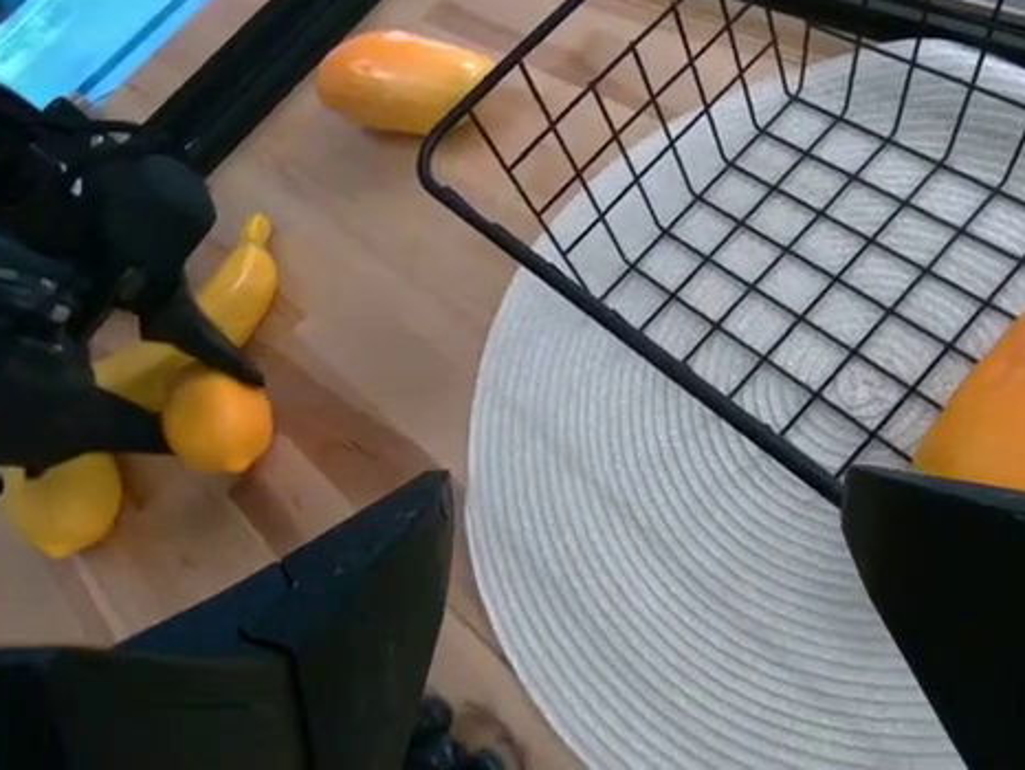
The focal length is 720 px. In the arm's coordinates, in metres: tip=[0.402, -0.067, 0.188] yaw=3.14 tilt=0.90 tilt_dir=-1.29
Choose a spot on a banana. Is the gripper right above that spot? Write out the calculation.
Banana: at (139, 370)
Where the gripper would land: (782, 646)
Error right in the picture ≈ -0.325 m
Error up in the picture ≈ 0.152 m
Picture right, in the arm's axes = (cos(yaw), sin(yaw)) = (cos(3.14), sin(3.14)) = (-1.000, 0.002)
Picture up, in the arm's axes = (-sin(yaw), cos(yaw)) = (-0.002, -1.000)
Move = error right · picture right + error up · picture up = -0.325 · (-1.000, 0.002) + 0.152 · (-0.002, -1.000) = (0.325, -0.153) m
New position = tip + move = (0.402, -0.067) + (0.325, -0.153) = (0.727, -0.220) m
Length of the move = √(0.325² + (-0.153)²) = 0.359 m
Lined up (within 0.02 m)? 0.359 ≥ 0.02, so no
